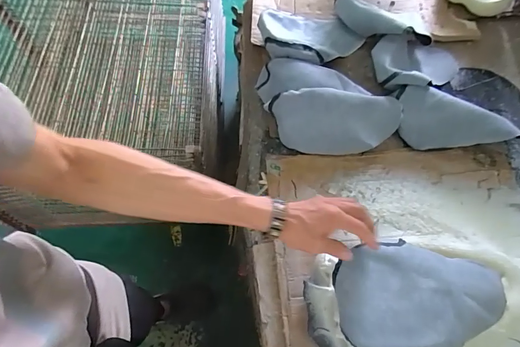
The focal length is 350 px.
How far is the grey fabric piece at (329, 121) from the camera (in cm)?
78.2
